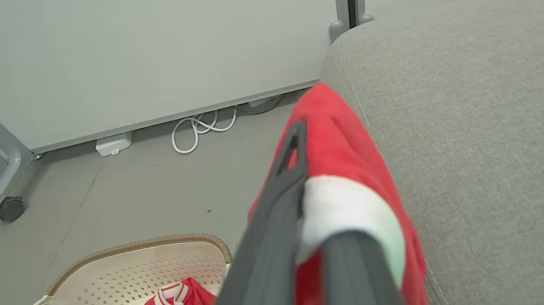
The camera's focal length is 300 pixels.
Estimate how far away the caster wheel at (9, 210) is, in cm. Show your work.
True size ≈ 6.7 cm
Opposite edges: (2, 220), (19, 197)
Size in pixels = √((19 − 2)² + (220 − 197)²) = 29 px
Distance from the camera = focal length × true size ÷ size in pixels = 300 × 6.7 ÷ 29 = 69.3 cm
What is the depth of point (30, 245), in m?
0.661
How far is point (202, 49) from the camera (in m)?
0.733
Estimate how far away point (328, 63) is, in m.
0.475
